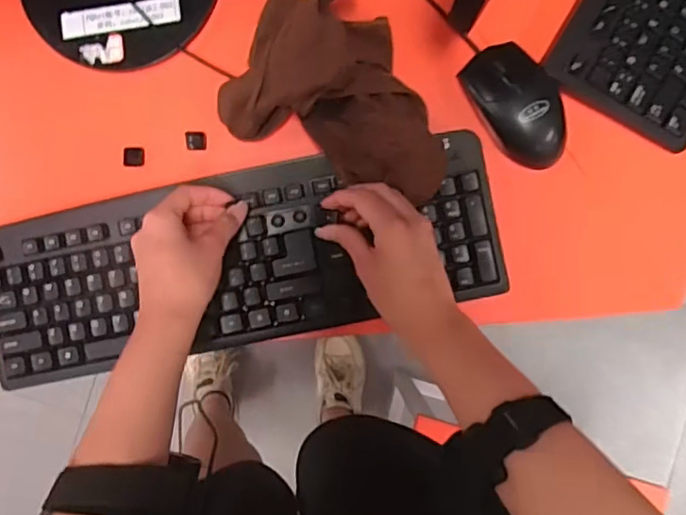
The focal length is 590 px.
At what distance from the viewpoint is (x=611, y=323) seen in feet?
4.248

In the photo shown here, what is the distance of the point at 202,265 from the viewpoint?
1.312ft

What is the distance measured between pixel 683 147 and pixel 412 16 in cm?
25.5

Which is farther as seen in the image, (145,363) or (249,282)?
(249,282)

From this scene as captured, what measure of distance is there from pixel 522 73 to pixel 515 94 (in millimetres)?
17

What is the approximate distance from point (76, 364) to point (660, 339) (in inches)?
48.56

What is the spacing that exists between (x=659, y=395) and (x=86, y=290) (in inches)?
50.04

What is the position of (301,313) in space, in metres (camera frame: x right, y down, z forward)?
(-0.036, 0.046, 0.502)

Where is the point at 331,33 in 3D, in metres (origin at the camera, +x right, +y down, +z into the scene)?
(-0.009, -0.163, 0.427)

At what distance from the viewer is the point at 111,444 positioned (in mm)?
325

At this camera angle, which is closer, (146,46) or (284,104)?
(284,104)

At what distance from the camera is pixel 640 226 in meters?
0.536

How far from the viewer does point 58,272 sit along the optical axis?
0.489m

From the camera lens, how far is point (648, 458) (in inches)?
52.83

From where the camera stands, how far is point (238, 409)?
4.311 feet

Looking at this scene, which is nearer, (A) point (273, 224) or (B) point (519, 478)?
(B) point (519, 478)

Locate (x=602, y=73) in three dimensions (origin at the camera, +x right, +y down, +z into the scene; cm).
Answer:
(21.4, -15.4, 50.7)

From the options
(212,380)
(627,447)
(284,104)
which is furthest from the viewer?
(627,447)

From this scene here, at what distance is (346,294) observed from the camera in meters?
0.500

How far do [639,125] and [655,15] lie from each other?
0.303ft

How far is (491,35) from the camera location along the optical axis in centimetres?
52.3

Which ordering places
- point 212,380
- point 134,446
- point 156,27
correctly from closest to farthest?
point 134,446
point 156,27
point 212,380

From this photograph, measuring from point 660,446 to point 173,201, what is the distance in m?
1.314
